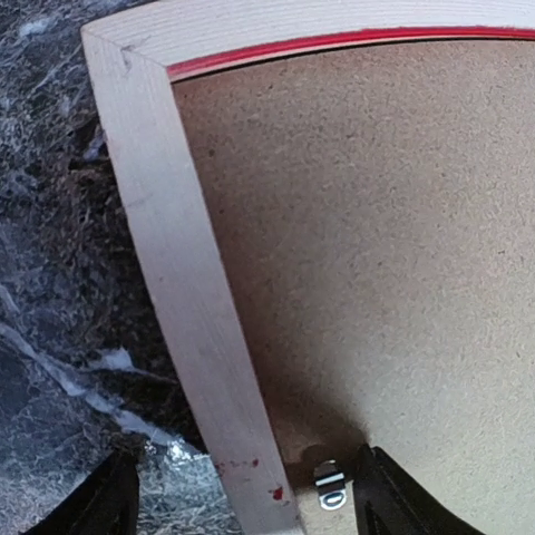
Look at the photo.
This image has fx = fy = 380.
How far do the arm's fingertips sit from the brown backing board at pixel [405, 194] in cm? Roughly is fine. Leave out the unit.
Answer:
8
